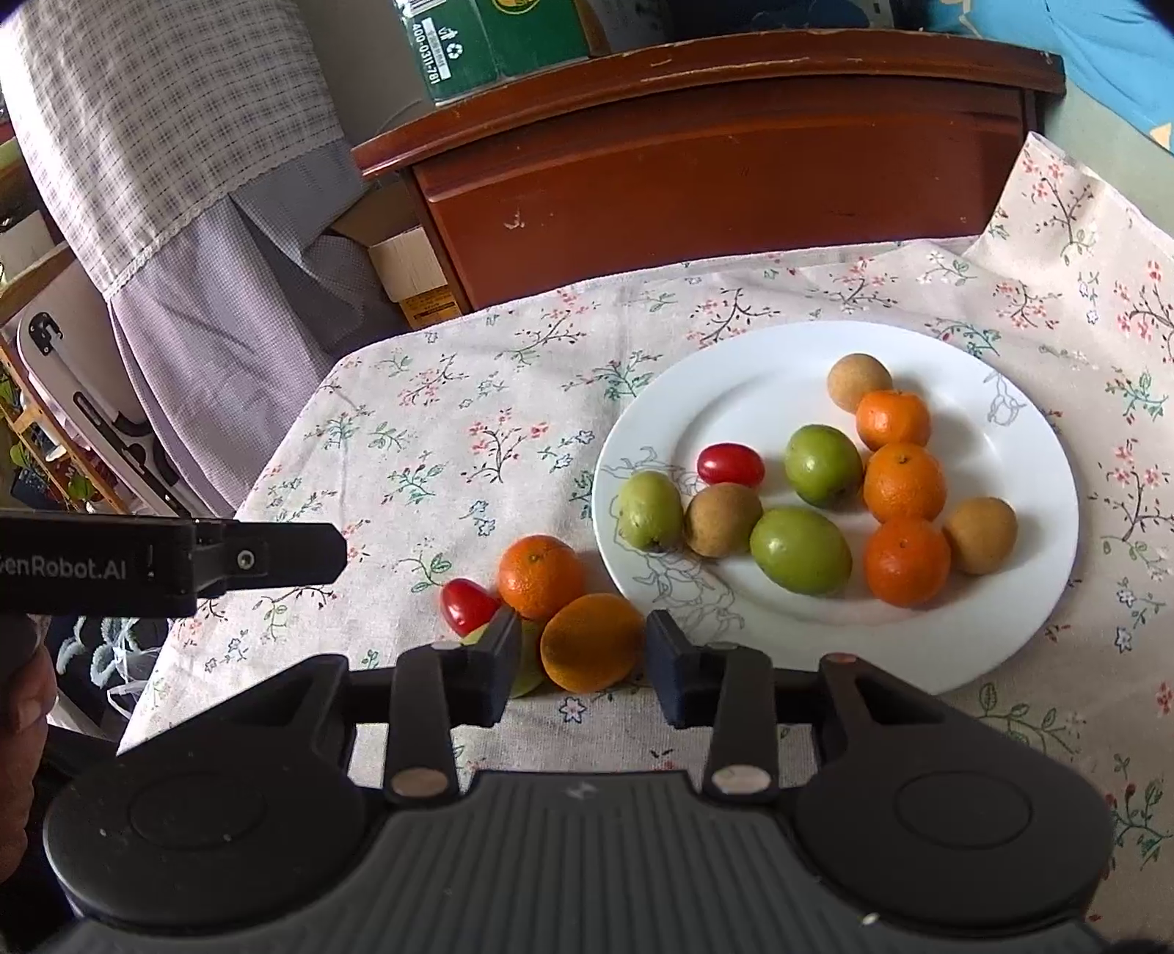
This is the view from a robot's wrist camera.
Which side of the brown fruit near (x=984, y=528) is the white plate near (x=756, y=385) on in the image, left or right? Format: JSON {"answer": "left"}
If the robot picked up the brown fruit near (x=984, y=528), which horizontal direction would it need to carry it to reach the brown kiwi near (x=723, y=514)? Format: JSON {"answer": "left"}
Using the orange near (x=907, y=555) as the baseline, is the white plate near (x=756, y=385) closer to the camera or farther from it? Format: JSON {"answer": "farther"}
